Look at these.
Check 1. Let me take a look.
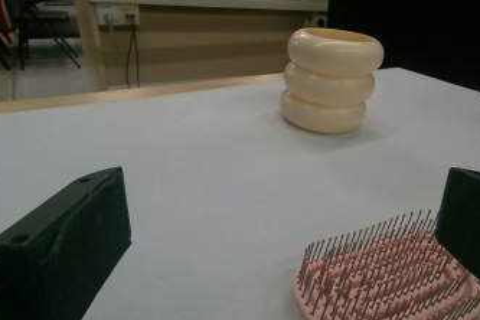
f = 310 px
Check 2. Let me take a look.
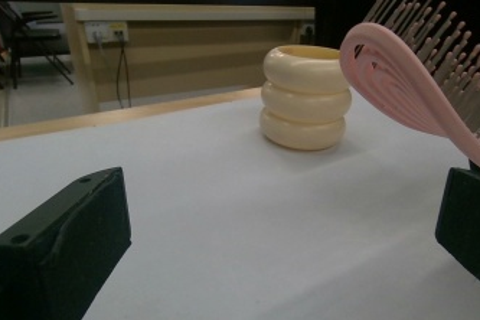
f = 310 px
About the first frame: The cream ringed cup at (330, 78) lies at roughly 32.2 cm from the camera.
